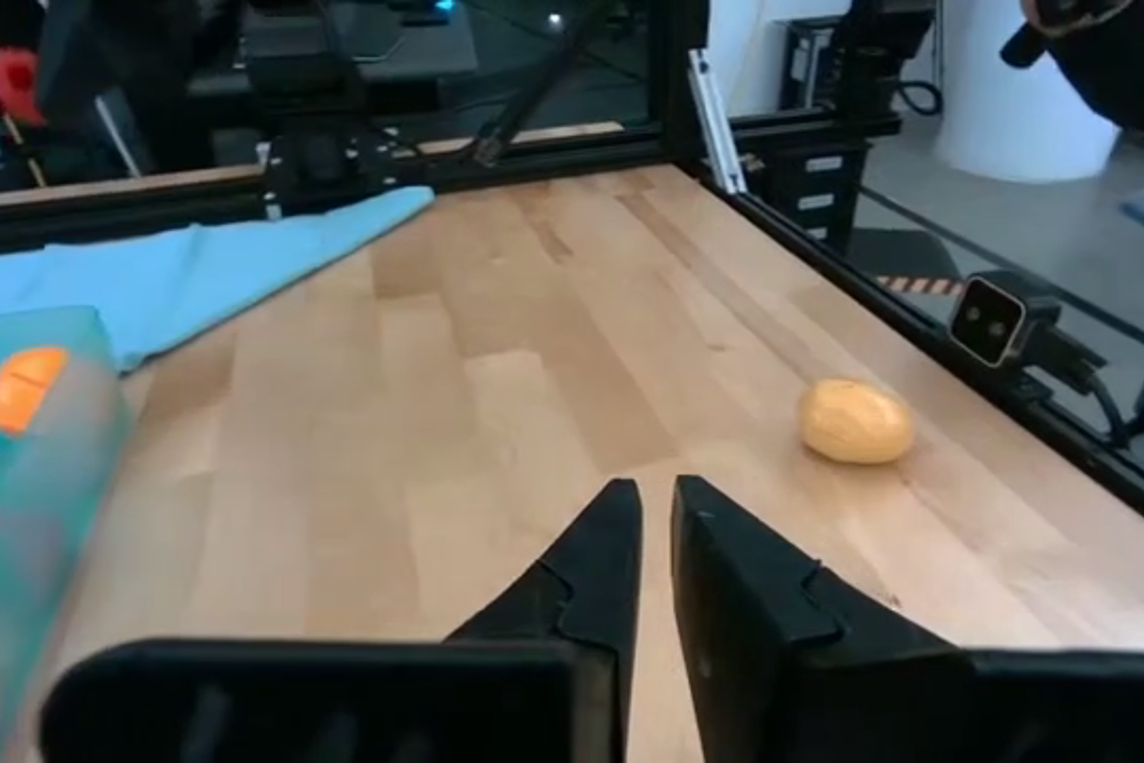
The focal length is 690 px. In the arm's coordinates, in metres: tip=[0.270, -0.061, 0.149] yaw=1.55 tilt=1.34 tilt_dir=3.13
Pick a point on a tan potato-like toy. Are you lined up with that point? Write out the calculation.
Tan potato-like toy: pixel (852, 420)
Where the gripper would land, going straight down: below the picture
Offset right in the picture ~ 0.113 m
Offset up in the picture ~ 0.192 m
Picture right, in the arm's axes = (cos(yaw), sin(yaw)) = (cos(1.55), sin(1.55)) = (0.021, 1.000)
Picture up, in the arm's axes = (-sin(yaw), cos(yaw)) = (-1.000, 0.021)
Move = offset right * picture right + offset up * picture up = 0.113 * (0.021, 1.000) + 0.192 * (-1.000, 0.021) = (-0.190, 0.117) m
New position = tip + move = (0.270, -0.061) + (-0.190, 0.117) = (0.080, 0.056) m
Distance to move = sqrt((-0.190)**2 + 0.117**2) = 0.223 m
Lined up (within 0.02 m)? 0.223 >= 0.02, so no
